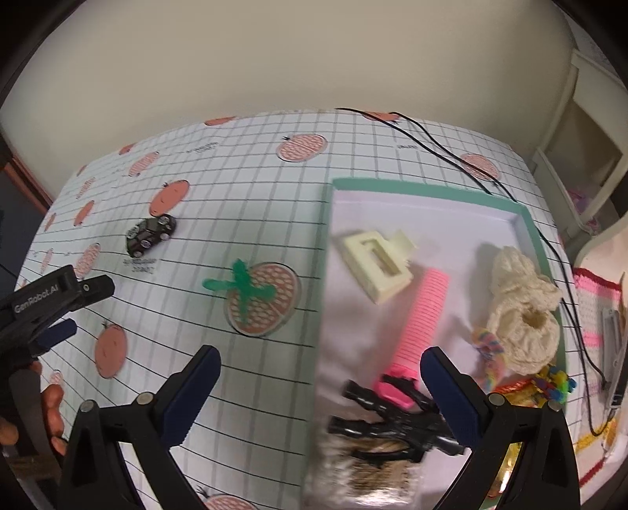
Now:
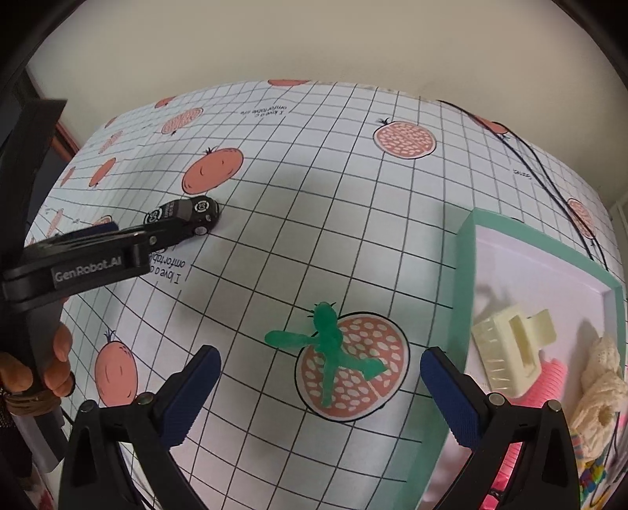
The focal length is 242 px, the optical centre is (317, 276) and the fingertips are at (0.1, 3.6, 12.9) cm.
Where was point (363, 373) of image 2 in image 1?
[268, 300]
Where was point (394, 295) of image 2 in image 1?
[285, 249]
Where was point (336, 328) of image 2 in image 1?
[248, 275]
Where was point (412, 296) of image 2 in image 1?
[298, 247]
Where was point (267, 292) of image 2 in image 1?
[207, 264]
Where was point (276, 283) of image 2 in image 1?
[211, 257]
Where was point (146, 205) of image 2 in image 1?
[125, 230]
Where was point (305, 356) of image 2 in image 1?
[230, 296]
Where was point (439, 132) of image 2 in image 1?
[330, 134]
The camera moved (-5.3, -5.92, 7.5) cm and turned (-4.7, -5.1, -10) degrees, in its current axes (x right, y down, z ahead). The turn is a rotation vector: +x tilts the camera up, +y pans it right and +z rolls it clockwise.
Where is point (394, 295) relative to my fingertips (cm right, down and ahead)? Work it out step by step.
In image 1: (285, 249)
Lens distortion: small
With the camera's turn undone = (285, 249) rotated by (4.7, 5.1, 10) degrees = (313, 226)
Parallax in x = 313 - 394 = -81 px
Pixels from centre = 313 - 317 = -4 px
Depth = (focal length * move right - pixels from centre * move ahead) / parallax = (242 * (-5.3) - (-4) * 7.5) / (-81) = (-1282.6 - (-30)) / (-81) = -1252.6 / (-81) = 15.5 cm
Right of the camera = (x - centre x) * depth / focal length = (394 - 317) * 15.5 / 242 = 4.9 cm
Down from the camera = (y - centre y) * depth / focal length = (295 - 276) * 15.5 / 242 = 1.2 cm
Offset = (right, down, depth) - fingertips = (4.9, 1.2, 15.5) - (0.1, 3.6, 12.9) = (4.8, -2.4, 2.6) cm
Between the fingers? no
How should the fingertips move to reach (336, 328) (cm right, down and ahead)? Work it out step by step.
In image 1: (248, 275)
Lens distortion: small
With the camera's turn undone = (248, 275) rotated by (4.7, 5.1, 10) degrees = (273, 245)
Parallax in y = 245 - 328 = -83 px
Pixels from centre = 245 - 276 = -31 px
Depth = (focal length * move down - pixels from centre * move ahead) / parallax = (242 * (-5.92) - (-31) * 7.5) / (-83) = (-1432.64 - (-232.5)) / (-83) = -1200.14 / (-83) = 14.5 cm
Right of the camera = (x - centre x) * depth / focal length = (336 - 317) * 14.5 / 242 = 1.1 cm
Down from the camera = (y - centre y) * depth / focal length = (328 - 276) * 14.5 / 242 = 3.1 cm
Offset = (right, down, depth) - fingertips = (1.1, 3.1, 14.5) - (0.1, 3.6, 12.9) = (1.0, -0.5, 1.6) cm
Between the fingers? no
